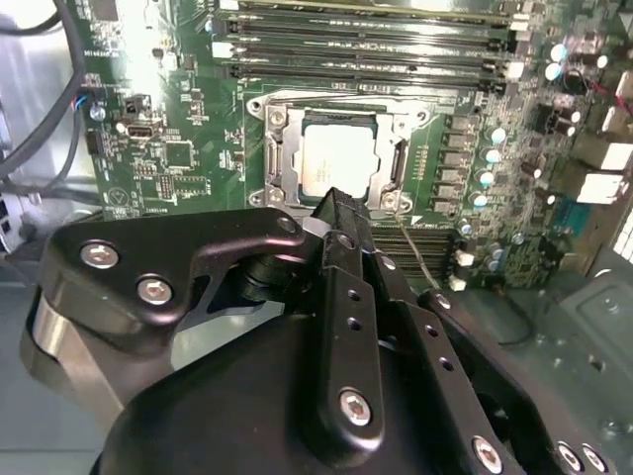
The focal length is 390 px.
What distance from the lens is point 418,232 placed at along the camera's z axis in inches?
10.30

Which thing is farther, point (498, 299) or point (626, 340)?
point (498, 299)

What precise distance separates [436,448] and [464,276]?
0.685 feet

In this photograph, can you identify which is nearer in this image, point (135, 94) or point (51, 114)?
point (51, 114)

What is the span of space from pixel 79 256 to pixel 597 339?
244 millimetres

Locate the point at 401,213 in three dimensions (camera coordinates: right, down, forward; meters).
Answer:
(0.056, -0.014, 0.255)

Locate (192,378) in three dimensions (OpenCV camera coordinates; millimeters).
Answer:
(-20, 24, 64)

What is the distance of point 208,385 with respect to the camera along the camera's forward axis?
6.3 centimetres

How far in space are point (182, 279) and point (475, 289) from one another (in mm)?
259

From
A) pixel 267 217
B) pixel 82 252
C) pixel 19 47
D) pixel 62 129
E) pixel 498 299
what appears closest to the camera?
pixel 82 252

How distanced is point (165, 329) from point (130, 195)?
0.658 ft

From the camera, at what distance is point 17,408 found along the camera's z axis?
180 millimetres

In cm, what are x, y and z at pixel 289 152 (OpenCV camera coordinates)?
(-1.5, -4.7, 22.7)

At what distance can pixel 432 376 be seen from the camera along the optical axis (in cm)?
7.9

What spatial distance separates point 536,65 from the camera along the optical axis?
0.216m

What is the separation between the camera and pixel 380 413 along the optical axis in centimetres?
6.5

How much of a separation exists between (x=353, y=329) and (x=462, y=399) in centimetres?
2.5

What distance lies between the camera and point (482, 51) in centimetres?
20.9

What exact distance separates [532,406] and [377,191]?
6.52 inches

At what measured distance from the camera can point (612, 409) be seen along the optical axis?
190mm

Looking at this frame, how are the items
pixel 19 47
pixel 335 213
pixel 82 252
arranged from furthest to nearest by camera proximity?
pixel 19 47, pixel 335 213, pixel 82 252

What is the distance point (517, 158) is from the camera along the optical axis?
0.794ft

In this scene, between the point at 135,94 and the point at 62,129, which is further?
the point at 62,129
